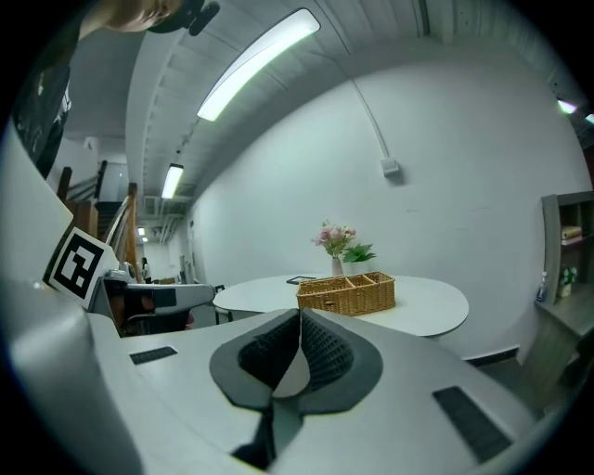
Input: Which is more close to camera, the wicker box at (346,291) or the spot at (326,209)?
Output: the wicker box at (346,291)
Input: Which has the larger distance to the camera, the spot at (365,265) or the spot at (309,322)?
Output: the spot at (365,265)
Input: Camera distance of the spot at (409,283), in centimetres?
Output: 52.5 centimetres
